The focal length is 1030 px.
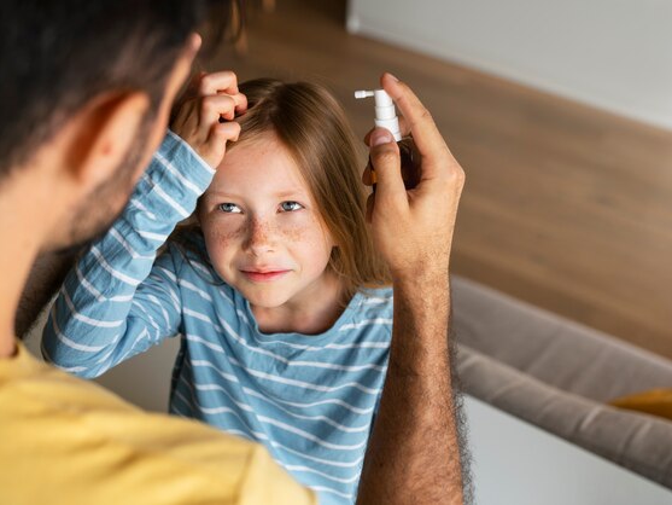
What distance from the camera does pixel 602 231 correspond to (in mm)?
3279

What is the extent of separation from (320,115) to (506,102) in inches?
112

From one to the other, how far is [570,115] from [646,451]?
2.56 m

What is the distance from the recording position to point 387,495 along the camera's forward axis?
41.4 inches

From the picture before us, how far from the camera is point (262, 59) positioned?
13.7 ft

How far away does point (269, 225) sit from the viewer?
3.98 ft

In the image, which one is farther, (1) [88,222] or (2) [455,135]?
(2) [455,135]

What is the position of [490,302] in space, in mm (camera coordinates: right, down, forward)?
(332, 108, 2211)

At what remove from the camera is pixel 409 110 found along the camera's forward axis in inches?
42.1

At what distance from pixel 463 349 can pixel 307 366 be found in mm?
653

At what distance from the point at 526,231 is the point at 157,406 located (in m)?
1.96

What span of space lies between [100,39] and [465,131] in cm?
320

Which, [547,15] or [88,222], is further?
[547,15]

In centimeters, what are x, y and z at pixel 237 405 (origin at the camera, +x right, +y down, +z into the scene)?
(-13, 19, 130)

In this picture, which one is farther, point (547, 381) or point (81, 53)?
point (547, 381)

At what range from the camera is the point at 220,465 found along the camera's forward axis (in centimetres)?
70

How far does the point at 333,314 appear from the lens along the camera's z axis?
133cm

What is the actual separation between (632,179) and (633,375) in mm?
1631

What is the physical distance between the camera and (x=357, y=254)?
4.35 feet

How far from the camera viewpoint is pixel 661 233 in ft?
10.8

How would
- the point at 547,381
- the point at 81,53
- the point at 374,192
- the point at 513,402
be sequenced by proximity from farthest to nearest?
1. the point at 547,381
2. the point at 513,402
3. the point at 374,192
4. the point at 81,53

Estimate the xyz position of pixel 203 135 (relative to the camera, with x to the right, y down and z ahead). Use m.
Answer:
(-0.14, -0.12, 1.10)

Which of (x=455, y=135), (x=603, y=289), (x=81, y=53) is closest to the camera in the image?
(x=81, y=53)
